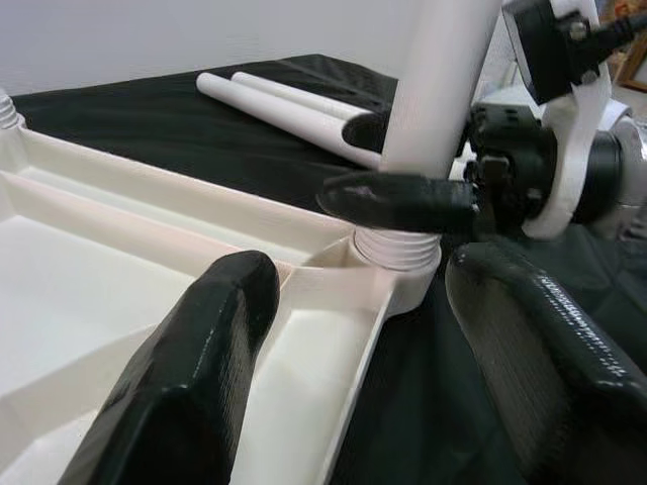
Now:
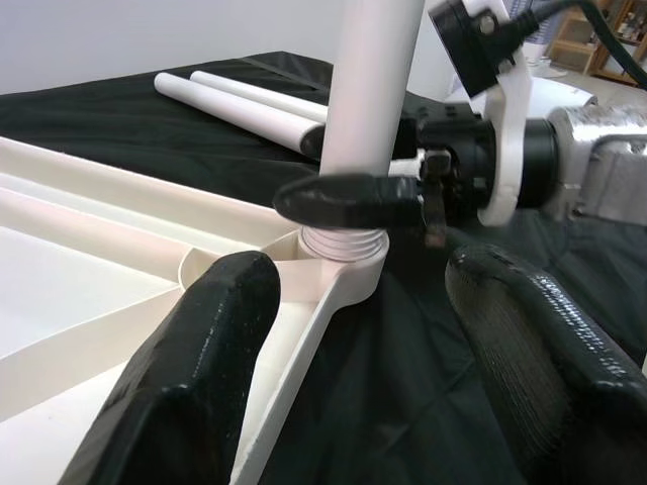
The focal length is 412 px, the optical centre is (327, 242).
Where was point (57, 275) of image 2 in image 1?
[108, 273]
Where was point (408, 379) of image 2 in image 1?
[469, 398]
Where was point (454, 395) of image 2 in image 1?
hidden
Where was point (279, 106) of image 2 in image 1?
[322, 109]
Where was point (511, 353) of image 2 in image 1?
on the gripper
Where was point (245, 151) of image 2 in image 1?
[287, 153]
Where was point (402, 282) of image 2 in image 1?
hidden
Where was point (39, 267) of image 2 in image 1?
[91, 264]
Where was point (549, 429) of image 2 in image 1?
on the gripper
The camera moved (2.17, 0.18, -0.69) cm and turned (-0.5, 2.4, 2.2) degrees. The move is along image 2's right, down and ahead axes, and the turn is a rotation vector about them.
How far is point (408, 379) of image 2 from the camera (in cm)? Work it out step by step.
Same point in image 1: (469, 398)
Lens distortion: small
Corrected for the turn = (469, 398) rotated by (0.5, -2.4, -2.2) degrees = (455, 387)
Parallax in x = 455 - 408 = 47 px
Pixels from centre = 455 - 327 = 128 px
Depth = (focal length * move right - pixels from centre * move ahead) / parallax = (412 * 2.17 - 128 * (-0.69)) / 47 = (894.04 - (-88.32)) / 47 = 982.36 / 47 = 20.9 cm
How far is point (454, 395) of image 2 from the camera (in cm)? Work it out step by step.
Same point in image 1: hidden, so can't triangulate
Depth ≈ 20.3 cm
